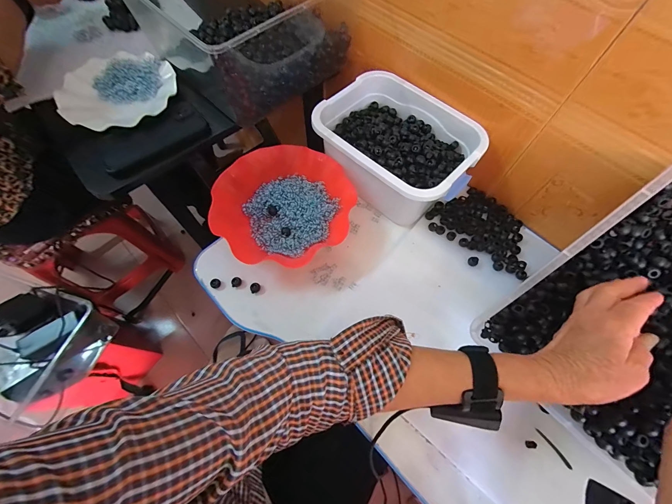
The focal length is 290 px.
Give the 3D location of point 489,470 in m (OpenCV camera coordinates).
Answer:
(0.196, 0.279, 0.372)

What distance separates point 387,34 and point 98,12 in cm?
56.4

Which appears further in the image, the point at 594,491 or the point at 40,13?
the point at 40,13

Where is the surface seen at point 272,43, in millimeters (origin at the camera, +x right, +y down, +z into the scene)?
(-105, -345, 482)

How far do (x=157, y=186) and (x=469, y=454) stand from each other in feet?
1.986

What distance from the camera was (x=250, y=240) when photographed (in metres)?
0.487

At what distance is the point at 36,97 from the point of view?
51.0 cm

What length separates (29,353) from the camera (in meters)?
0.683

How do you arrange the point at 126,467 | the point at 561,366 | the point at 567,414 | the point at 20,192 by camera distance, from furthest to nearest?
the point at 20,192 → the point at 567,414 → the point at 561,366 → the point at 126,467

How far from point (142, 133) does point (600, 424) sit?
72.7 centimetres

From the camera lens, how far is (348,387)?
0.256 m

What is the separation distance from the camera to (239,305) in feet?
1.529

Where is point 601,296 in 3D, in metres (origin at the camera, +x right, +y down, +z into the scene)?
(0.275, 0.046, 0.301)

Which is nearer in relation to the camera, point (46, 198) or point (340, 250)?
point (340, 250)

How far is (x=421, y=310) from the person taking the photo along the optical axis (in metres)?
0.471

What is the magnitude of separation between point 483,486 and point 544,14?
56.8cm

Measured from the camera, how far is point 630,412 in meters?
0.317

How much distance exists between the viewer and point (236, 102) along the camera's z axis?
455 millimetres

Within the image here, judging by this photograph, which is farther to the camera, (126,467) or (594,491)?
(594,491)

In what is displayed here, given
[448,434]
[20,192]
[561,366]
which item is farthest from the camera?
[20,192]

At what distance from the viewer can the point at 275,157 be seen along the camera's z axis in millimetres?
516

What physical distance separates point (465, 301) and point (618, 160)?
26.3cm

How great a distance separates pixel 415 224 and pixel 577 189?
0.769 ft
